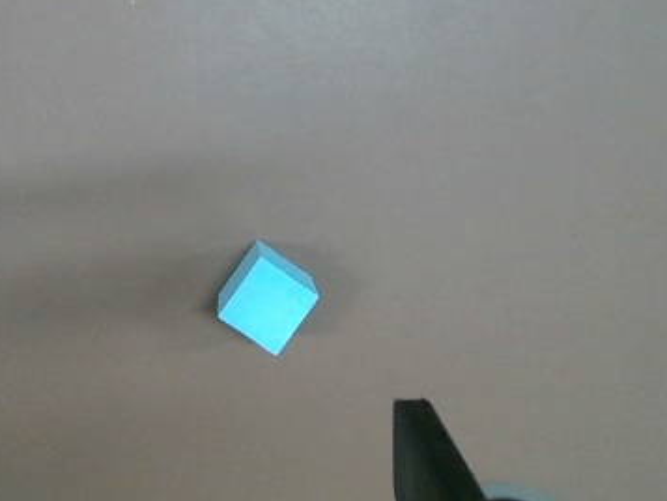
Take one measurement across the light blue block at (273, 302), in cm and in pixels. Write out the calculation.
Real size ~ 6.6 cm
Edges: (234, 275), (301, 322)
Size in pixels = sqrt((301 - 234)**2 + (322 - 275)**2) = 82 px
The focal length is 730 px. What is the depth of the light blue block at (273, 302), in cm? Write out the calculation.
Depth = focal length * real size / size in pixels = 730 * 6.6 / 82 = 58.8 cm
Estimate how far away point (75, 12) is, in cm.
61.1
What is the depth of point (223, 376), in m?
0.648
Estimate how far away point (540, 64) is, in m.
0.622
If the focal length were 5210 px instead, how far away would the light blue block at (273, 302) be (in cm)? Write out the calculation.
Depth = focal length * real size / size in pixels = 5210 * 6.6 / 82 = 419.3 cm
